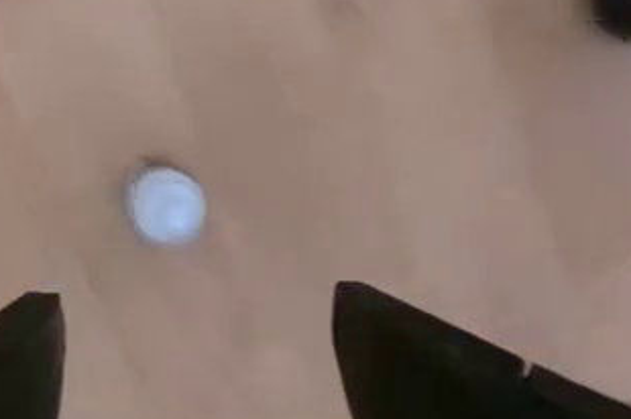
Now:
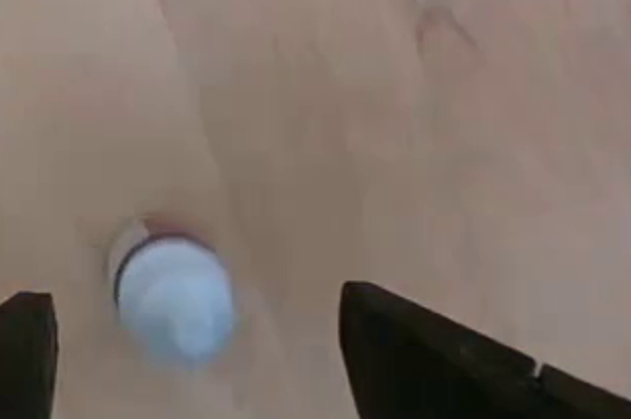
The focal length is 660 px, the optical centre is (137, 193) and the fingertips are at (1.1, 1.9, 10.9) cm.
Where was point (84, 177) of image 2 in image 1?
[99, 132]
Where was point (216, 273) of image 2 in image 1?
[191, 186]
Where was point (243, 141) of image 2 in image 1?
[207, 101]
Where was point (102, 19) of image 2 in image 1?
[107, 22]
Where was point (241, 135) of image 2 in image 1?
[205, 97]
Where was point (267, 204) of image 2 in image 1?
[226, 144]
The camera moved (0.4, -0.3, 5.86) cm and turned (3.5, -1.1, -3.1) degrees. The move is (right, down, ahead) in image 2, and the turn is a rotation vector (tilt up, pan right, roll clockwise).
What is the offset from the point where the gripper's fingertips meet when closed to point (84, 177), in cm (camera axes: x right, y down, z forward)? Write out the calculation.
In image 1: (99, 132)
Lens distortion: small
Without the rotation = (99, 132) rotated by (-3.5, 1.1, 3.1) degrees = (114, 171)
Shift in x = 114 - 84 = 30 px
Pixels from centre = 114 - 137 = -23 px
Depth = (focal length * move right - pixels from centre * move ahead) / shift = (660 * 0.4 - (-23) * 5.86) / 30 = (264 - (-134.78)) / 30 = 398.78 / 30 = 13.3 cm
Right of the camera = (x - centre x) * depth / focal length = (84 - 137) * 13.3 / 660 = -1.1 cm
Down from the camera = (y - centre y) * depth / focal length = (177 - 193) * 13.3 / 660 = -0.3 cm
From the fingertips = (right, down, depth) - fingertips = (-1.1, -0.3, 13.3) - (1.1, 1.9, 10.9) = (-2.2, -2.2, 2.4) cm
Is that point where the fingertips would close? no
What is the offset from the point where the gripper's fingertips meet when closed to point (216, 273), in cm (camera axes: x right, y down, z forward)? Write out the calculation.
In image 1: (191, 186)
Lens distortion: small
Without the rotation = (191, 186) rotated by (-3.5, 1.1, 3.1) degrees = (203, 230)
Shift in y = 230 - 273 = -43 px
Pixels from centre = 230 - 193 = 37 px
Depth = (focal length * move down - pixels from centre * move ahead) / shift = (660 * (-0.3) - 37 * 5.86) / (-43) = (-198 - 216.82) / (-43) = -414.82 / (-43) = 9.6 cm
Right of the camera = (x - centre x) * depth / focal length = (216 - 137) * 9.6 / 660 = 1.1 cm
Down from the camera = (y - centre y) * depth / focal length = (273 - 193) * 9.6 / 660 = 1.2 cm
From the fingertips = (right, down, depth) - fingertips = (1.1, 1.2, 9.6) - (1.1, 1.9, 10.9) = (0.0, -0.7, -1.3) cm
Is that point where the fingertips would close? maybe
